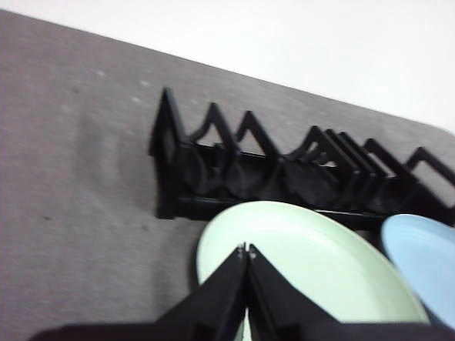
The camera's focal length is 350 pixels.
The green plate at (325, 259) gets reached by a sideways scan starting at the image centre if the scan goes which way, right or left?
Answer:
Right
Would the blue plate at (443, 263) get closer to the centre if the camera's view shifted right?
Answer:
Yes
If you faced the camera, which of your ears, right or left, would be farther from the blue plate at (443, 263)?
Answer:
Right
